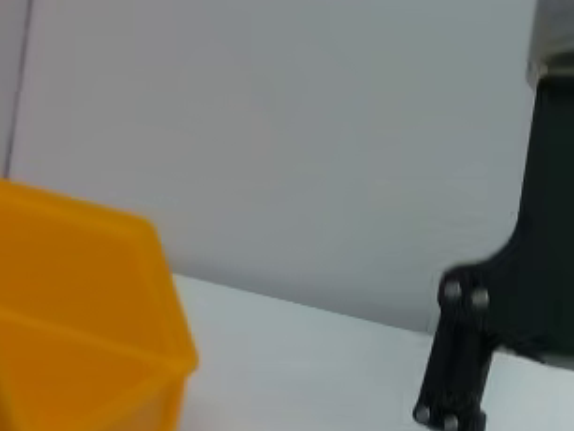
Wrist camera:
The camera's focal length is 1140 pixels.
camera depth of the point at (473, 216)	85 centimeters
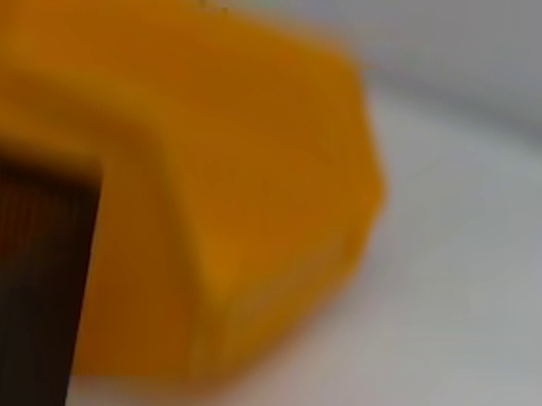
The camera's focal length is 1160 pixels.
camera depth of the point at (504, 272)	67 centimeters
